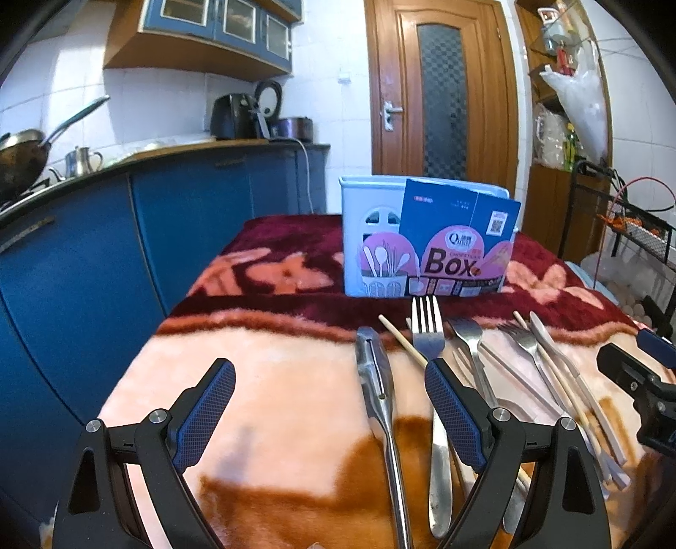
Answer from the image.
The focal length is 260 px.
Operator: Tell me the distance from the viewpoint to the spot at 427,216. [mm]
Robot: 201
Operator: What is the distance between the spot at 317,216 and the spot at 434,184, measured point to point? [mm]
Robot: 355
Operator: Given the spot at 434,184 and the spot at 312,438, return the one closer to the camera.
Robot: spot at 312,438
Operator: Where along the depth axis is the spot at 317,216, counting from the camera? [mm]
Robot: 516
